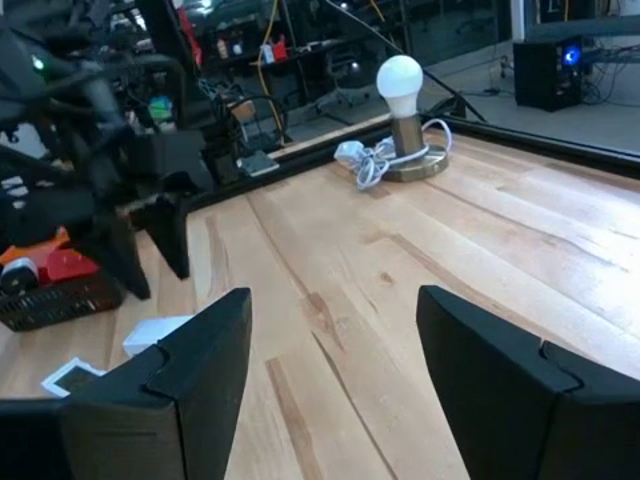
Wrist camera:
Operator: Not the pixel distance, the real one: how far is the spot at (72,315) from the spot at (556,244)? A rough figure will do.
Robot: Approx. 485 mm.
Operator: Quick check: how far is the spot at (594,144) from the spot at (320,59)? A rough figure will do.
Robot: Approx. 3841 mm.
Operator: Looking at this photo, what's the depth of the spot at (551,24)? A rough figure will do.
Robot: Approx. 3383 mm.
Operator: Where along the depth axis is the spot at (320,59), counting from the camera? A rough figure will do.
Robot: Approx. 4001 mm.
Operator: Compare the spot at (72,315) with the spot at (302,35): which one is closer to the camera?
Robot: The spot at (72,315).
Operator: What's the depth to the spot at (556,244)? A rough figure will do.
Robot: Approx. 380 mm.
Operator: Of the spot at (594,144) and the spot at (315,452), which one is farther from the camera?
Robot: The spot at (594,144).
